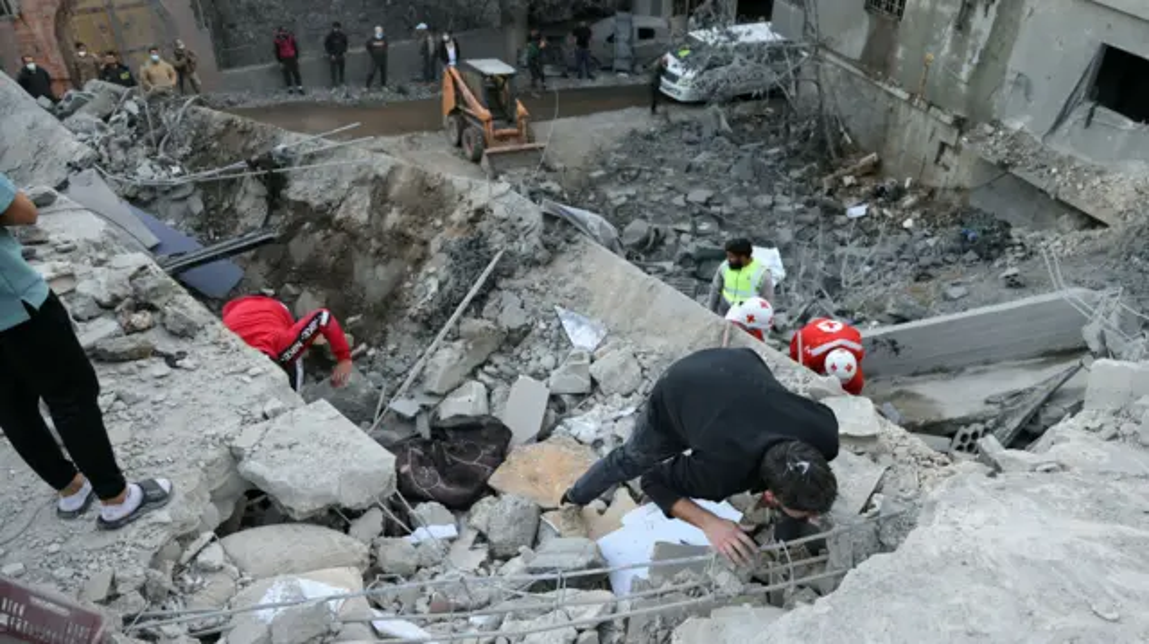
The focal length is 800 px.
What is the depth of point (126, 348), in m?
4.938
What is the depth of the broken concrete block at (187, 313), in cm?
537.3
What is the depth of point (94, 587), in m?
3.438
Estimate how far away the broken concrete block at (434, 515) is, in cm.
468.4
